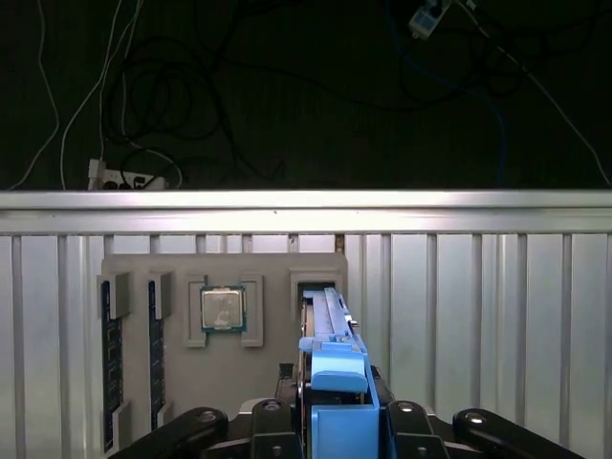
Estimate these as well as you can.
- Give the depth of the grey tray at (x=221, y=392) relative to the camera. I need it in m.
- It's roughly 0.318 meters from the lens.
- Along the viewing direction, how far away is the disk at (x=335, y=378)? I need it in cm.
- About 12.1 centimeters.
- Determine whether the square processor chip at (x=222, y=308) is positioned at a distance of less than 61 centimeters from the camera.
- yes
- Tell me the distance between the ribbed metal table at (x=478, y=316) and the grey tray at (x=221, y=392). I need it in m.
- It's about 0.232 meters.
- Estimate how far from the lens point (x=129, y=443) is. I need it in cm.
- The camera is 31.1 centimeters from point (x=129, y=443).
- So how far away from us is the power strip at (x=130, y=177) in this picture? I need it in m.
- Looks like 1.133 meters.
